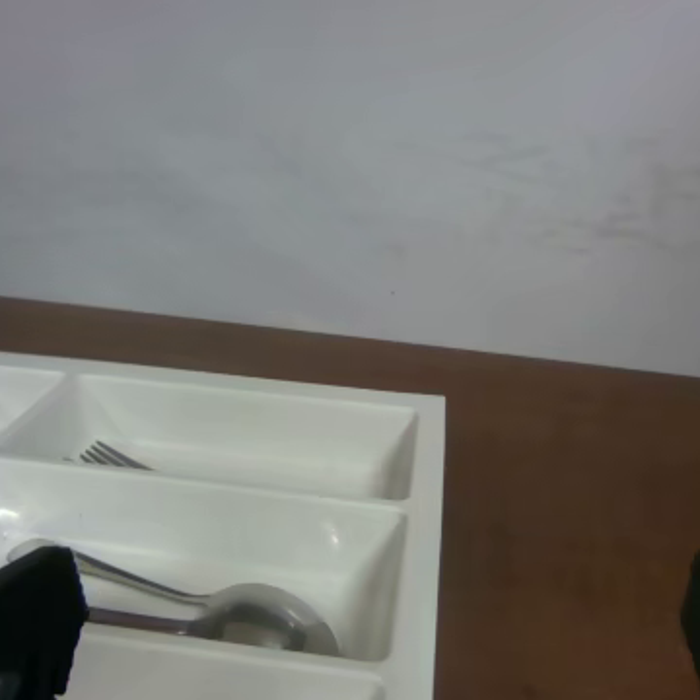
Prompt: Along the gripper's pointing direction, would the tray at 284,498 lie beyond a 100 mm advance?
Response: Yep.

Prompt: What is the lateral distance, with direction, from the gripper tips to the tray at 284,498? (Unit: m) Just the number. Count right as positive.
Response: -0.049

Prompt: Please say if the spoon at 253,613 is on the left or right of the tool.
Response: left

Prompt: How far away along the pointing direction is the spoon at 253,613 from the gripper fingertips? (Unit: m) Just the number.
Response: 0.156

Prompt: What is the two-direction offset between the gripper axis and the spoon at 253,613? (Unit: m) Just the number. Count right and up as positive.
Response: [-0.061, -0.177]

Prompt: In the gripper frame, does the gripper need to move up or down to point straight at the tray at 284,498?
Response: down

